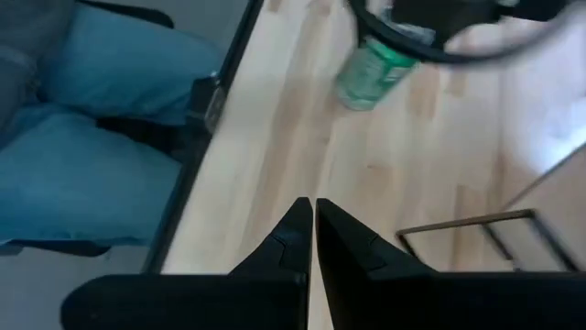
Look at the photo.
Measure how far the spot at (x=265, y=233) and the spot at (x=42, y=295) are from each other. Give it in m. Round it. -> about 0.79 meters
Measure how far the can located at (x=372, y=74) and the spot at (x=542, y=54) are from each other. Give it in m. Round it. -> about 0.36 meters
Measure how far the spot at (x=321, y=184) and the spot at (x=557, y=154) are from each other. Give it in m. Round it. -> about 0.35 meters
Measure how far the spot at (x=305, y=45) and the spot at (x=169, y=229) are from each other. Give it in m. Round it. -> about 0.30 meters
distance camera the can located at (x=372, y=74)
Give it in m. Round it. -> about 0.31 meters
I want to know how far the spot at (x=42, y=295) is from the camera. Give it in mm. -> about 763 millimeters
